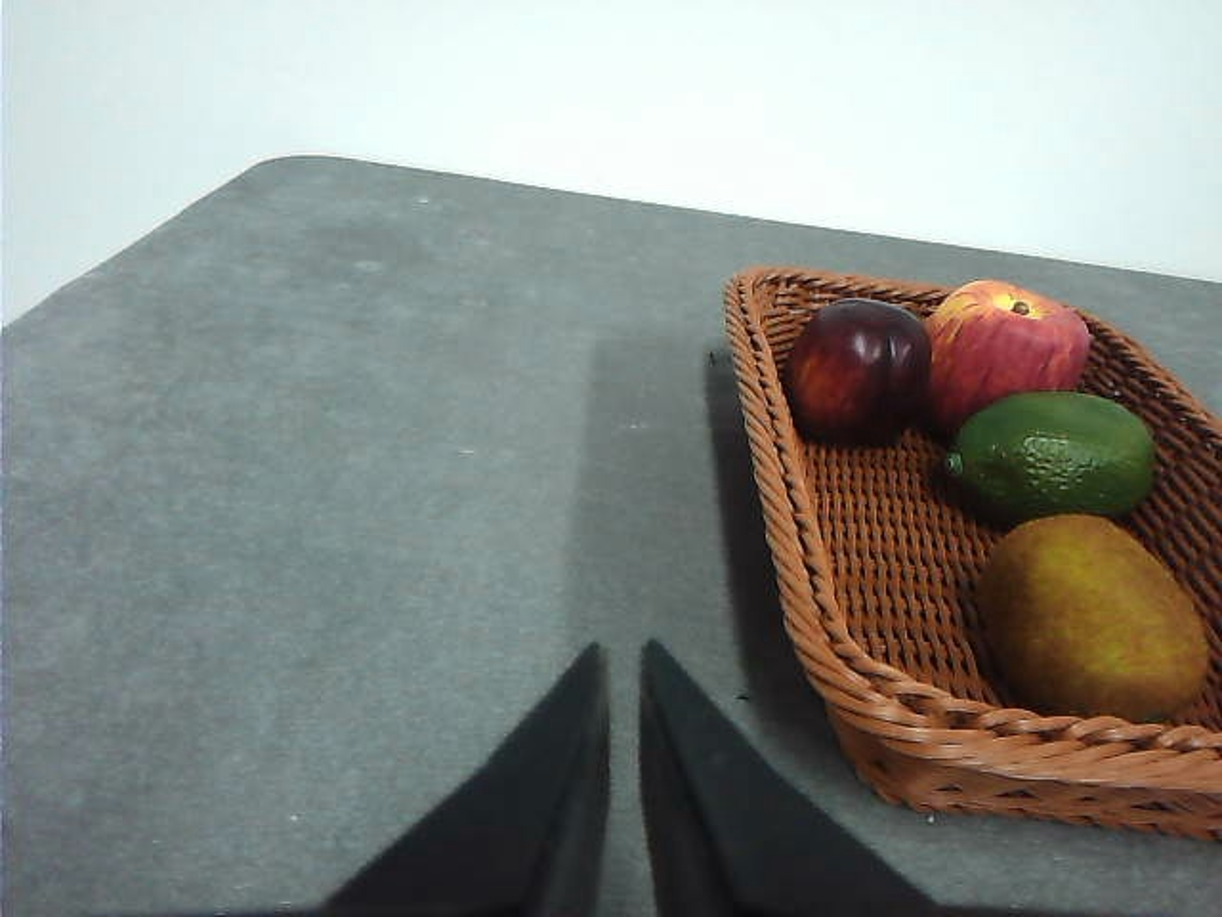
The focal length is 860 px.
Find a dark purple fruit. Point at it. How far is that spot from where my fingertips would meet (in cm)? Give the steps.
Where the fingertips would meet: at (632, 667), depth ≈ 12.3 cm
Dark purple fruit: at (860, 369), depth ≈ 36.5 cm
Forward = object depth − fingertip depth = 36.5 − 12.3 = 24.2 cm
Right of the fingertips ≈ 9.8 cm
Down from the fingertips ≈ -6.8 cm
Total distance = √(forward² + right² + down²) = √(24.2² + 9.8² + (-6.8)²) = 27.0 cm
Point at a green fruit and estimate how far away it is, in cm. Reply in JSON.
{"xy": [1054, 453], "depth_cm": 32.8}
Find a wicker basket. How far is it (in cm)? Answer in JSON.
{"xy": [869, 660], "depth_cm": 20.4}
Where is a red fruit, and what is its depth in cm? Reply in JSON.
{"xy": [1007, 344], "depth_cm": 36.6}
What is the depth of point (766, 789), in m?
0.083
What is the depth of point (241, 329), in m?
0.428
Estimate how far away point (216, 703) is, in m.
0.243
